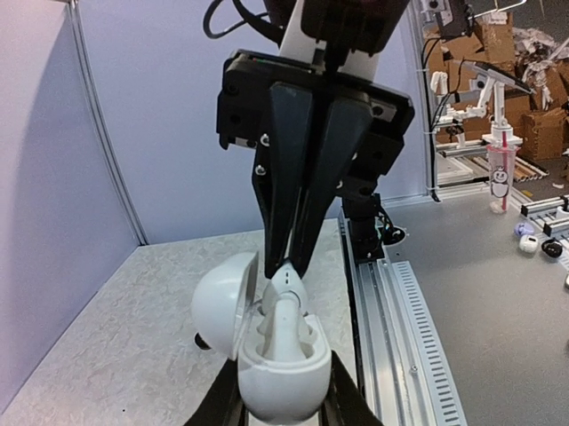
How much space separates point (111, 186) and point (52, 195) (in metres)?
0.274

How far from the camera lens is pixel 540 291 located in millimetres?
406

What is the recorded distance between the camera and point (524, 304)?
1.304ft

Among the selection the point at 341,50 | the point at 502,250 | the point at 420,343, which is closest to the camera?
the point at 341,50

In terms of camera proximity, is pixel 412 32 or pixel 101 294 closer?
pixel 412 32

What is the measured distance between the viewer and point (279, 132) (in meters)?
0.119

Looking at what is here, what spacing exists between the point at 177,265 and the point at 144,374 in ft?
1.272

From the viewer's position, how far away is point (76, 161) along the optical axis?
78.0 cm

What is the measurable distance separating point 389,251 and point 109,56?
1.026 meters

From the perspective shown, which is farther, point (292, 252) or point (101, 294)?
point (101, 294)

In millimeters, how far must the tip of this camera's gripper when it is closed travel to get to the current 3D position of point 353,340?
426

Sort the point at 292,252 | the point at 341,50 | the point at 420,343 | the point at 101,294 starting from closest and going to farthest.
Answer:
the point at 292,252 < the point at 341,50 < the point at 420,343 < the point at 101,294

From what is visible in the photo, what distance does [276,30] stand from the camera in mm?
179

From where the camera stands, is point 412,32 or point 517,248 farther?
point 412,32

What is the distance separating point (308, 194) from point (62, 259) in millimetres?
847

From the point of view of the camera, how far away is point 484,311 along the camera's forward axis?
1.389 ft

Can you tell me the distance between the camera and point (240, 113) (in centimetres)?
15.0

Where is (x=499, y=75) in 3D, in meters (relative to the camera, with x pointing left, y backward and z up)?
(-0.567, -0.597, 0.348)

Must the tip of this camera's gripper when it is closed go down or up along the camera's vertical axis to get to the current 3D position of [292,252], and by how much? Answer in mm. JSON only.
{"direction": "up", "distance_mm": 37}

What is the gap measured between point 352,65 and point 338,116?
3.7 centimetres

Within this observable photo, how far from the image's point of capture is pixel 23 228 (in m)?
0.562

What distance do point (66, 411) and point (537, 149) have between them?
4.371m

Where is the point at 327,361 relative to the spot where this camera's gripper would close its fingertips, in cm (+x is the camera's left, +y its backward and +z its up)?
(-1.1, 2.5, 1.5)

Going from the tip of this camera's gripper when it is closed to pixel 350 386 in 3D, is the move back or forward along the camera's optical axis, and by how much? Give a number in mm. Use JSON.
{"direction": "back", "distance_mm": 24}

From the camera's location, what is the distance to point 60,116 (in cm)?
72.0

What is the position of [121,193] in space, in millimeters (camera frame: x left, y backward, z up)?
(576, -982, 57)

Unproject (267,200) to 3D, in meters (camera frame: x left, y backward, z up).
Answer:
(0.007, -0.149, 0.004)
